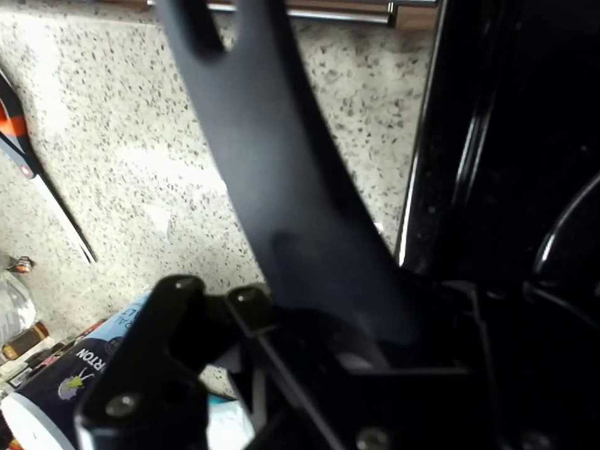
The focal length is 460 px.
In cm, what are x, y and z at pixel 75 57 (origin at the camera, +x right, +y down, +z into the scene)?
(-15.7, -11.8, 31.1)

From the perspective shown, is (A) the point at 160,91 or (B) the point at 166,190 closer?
(A) the point at 160,91

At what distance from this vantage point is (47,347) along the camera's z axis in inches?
22.39

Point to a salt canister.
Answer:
(67,375)

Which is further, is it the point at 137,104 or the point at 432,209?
the point at 137,104

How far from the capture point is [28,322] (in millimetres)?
545

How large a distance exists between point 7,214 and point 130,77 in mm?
282

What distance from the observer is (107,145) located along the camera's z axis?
1.101ft

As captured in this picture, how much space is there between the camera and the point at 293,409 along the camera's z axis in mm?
80

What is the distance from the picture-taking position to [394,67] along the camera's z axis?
212mm

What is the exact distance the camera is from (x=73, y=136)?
1.155ft

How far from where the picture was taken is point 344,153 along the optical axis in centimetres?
24.2

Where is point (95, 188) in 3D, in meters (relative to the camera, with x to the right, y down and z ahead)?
(-0.170, -0.030, 0.369)

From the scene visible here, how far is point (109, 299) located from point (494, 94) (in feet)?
1.321

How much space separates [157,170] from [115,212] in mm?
75

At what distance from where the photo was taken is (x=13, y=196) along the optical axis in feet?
1.459
